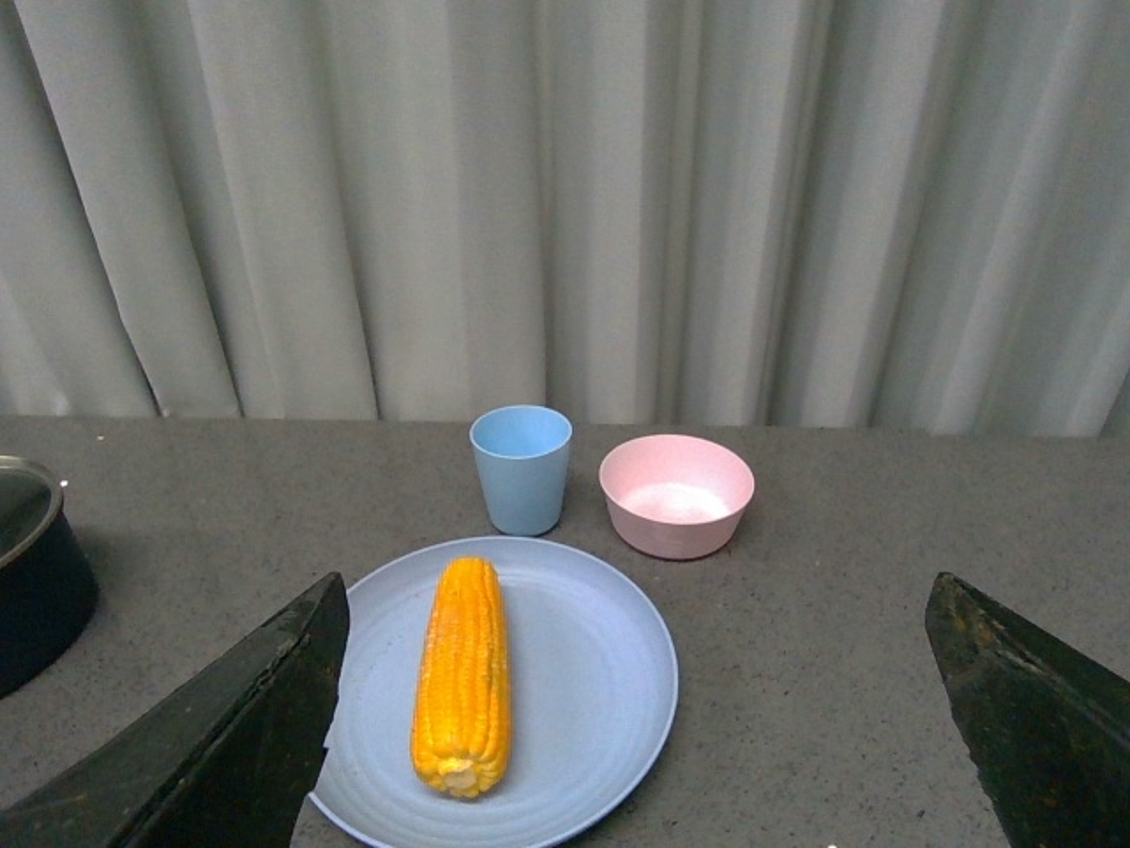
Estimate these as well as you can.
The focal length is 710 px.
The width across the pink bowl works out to 4.4 inches.
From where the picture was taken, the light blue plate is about 17.0 inches away.
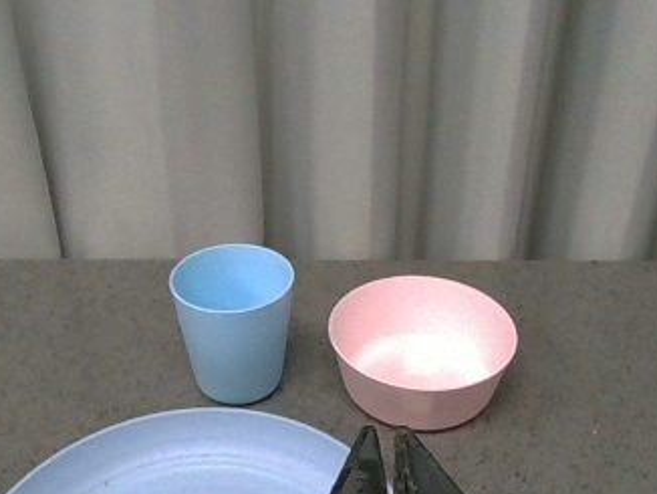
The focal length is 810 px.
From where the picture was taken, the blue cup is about 20.9 inches away.
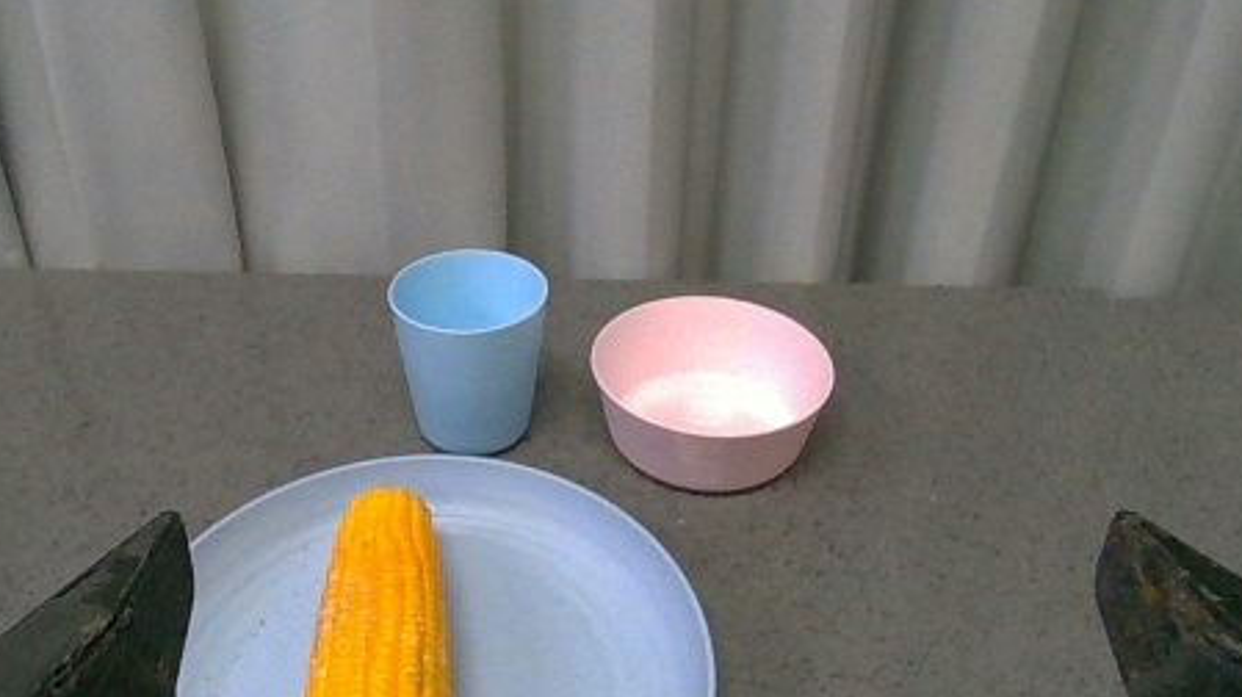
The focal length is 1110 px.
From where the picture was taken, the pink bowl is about 23.4 inches away.
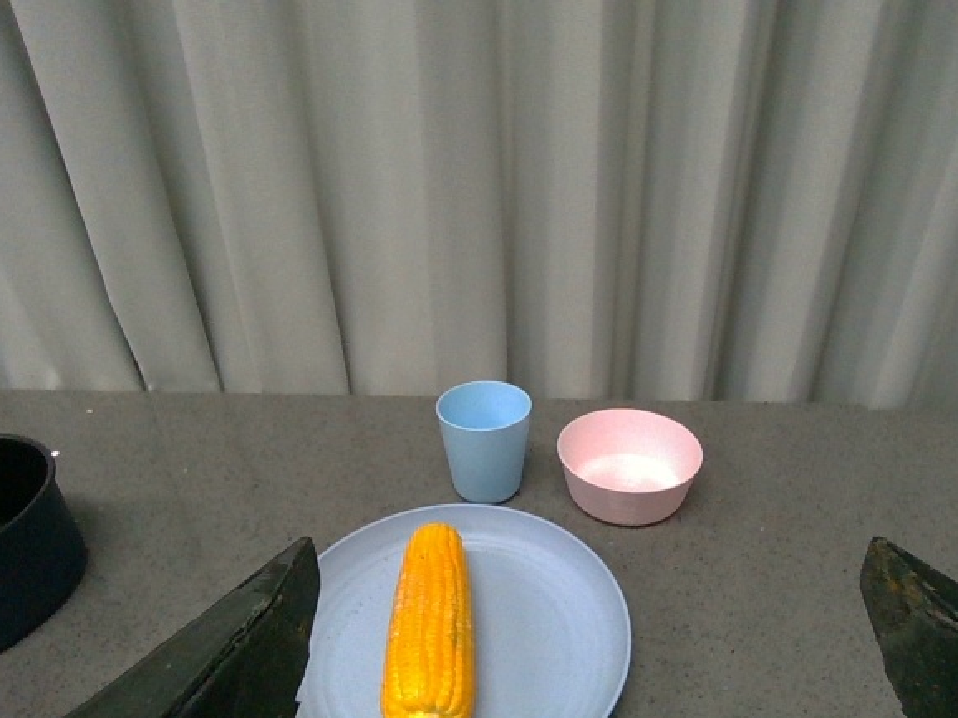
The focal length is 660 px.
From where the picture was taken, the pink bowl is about 23.4 inches away.
